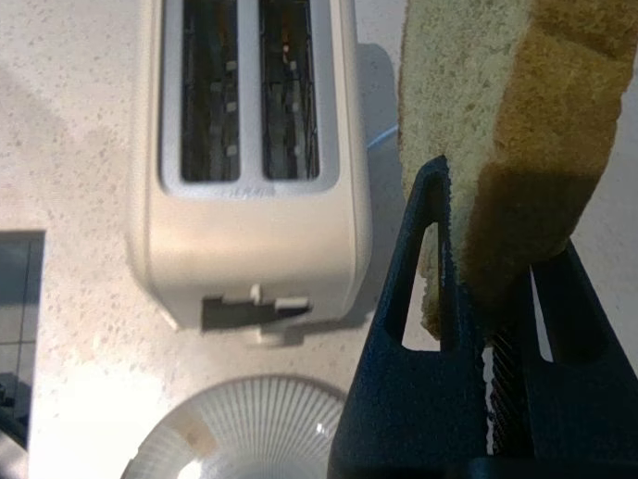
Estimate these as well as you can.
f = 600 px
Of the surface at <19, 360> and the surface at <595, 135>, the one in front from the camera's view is the surface at <595, 135>.
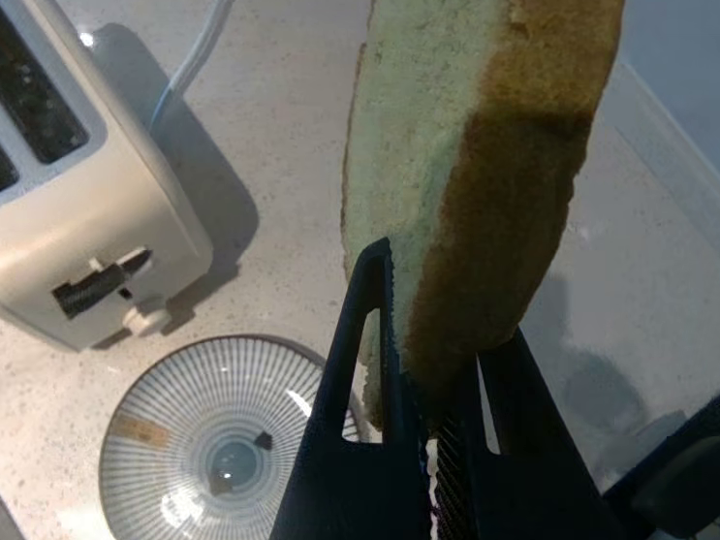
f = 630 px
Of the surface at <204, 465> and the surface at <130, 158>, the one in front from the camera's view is the surface at <130, 158>.
